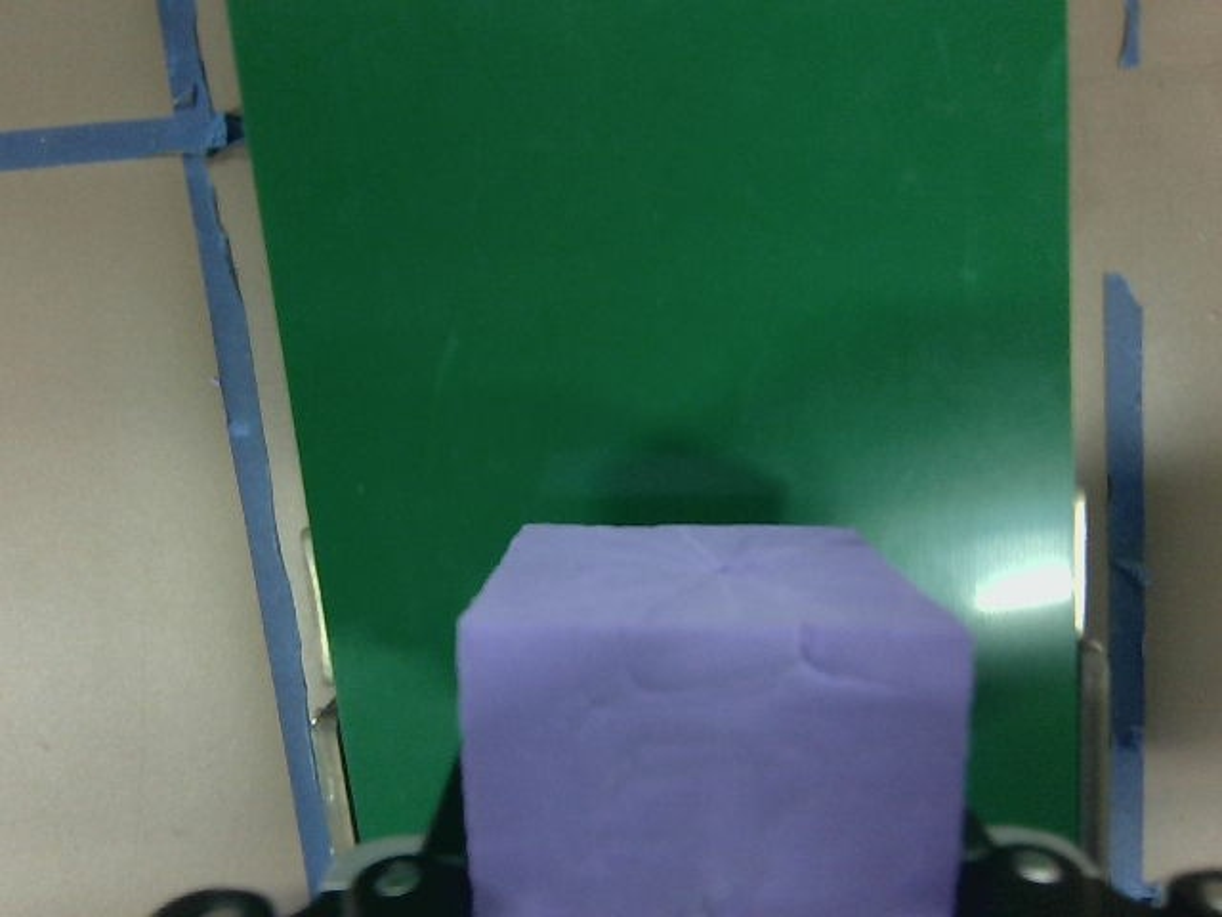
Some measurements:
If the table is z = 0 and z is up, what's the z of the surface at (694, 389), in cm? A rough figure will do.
8
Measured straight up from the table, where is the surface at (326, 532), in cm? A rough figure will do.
8
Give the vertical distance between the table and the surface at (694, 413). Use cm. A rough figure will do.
8
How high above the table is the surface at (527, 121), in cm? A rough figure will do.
7
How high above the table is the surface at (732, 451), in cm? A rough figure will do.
8
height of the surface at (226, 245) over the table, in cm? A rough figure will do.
0
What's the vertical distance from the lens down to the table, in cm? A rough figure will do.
24
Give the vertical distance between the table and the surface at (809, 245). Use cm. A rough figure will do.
8
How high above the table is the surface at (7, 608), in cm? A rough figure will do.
0
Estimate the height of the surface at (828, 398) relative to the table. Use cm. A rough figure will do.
8
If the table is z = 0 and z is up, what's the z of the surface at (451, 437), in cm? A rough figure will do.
7
